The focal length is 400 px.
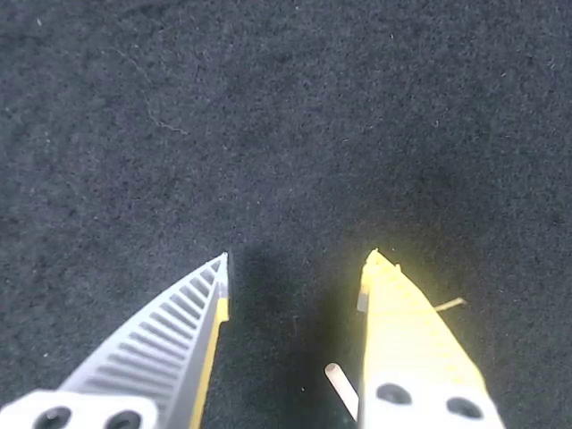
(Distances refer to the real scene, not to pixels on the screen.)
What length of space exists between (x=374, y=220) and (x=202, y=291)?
7.6cm

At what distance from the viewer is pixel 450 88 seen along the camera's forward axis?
0.521 feet

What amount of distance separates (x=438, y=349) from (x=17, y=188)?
5.31 inches

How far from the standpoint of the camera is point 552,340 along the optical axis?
0.178 meters

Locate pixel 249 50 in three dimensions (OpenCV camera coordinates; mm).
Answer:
(-12, -58, 143)

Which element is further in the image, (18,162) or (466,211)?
(466,211)

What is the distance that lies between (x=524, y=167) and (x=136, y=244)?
0.156 metres

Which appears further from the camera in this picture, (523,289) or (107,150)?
(523,289)

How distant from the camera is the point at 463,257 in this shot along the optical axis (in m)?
0.166

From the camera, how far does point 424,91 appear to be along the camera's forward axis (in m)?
0.157

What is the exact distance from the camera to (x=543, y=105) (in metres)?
0.166

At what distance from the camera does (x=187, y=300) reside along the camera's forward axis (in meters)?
0.110

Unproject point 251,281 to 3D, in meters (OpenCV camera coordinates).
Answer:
(-0.012, 0.024, 0.151)

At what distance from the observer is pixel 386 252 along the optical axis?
16.0 cm

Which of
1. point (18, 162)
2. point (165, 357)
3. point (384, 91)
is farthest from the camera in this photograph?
point (384, 91)

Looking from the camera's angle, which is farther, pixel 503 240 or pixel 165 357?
pixel 503 240

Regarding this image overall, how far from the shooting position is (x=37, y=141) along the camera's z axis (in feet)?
0.437

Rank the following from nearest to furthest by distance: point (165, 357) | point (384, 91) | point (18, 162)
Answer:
point (165, 357) → point (18, 162) → point (384, 91)

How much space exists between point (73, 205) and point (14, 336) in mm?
49

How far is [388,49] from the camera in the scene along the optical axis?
0.153m

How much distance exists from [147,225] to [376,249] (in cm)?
8.7

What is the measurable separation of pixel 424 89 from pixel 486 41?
3.2 cm

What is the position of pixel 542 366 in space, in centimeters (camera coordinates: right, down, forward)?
(11.4, 6.7, 17.8)
